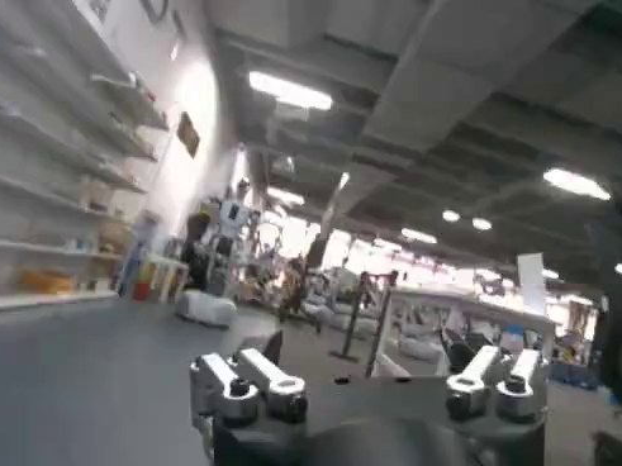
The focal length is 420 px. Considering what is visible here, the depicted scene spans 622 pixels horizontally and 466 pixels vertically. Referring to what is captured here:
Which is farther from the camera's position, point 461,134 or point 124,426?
point 461,134

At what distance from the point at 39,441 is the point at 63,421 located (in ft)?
0.613

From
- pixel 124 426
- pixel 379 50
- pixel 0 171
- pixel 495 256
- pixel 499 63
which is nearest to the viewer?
pixel 124 426

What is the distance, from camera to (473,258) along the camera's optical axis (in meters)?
7.886

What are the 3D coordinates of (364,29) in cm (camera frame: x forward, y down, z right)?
(493.2, -239.1, 63.2)

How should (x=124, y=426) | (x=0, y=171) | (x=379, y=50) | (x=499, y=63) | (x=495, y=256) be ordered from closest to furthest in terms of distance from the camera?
(x=124, y=426), (x=0, y=171), (x=499, y=63), (x=379, y=50), (x=495, y=256)

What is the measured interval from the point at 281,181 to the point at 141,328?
17.696ft

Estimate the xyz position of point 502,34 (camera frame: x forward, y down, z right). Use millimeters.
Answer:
(3262, -1593, 1537)

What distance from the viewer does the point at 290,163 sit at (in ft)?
28.180

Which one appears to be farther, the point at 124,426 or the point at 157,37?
the point at 157,37

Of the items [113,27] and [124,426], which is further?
[113,27]

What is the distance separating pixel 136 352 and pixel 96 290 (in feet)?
5.218

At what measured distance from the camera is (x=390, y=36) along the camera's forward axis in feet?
15.954

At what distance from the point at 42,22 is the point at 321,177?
6168mm

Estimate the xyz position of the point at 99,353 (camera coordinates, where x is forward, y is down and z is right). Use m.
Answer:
(2.524, 0.705, -1.227)

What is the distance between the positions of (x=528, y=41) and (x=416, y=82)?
57.32 inches

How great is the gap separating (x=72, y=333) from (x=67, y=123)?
1.470m

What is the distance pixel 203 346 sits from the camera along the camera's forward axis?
3.563m

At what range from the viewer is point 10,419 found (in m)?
1.449

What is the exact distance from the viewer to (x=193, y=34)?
208.05 inches

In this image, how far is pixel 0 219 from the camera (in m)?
2.780

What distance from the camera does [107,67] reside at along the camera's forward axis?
120.79 inches

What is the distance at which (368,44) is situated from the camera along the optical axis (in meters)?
5.190
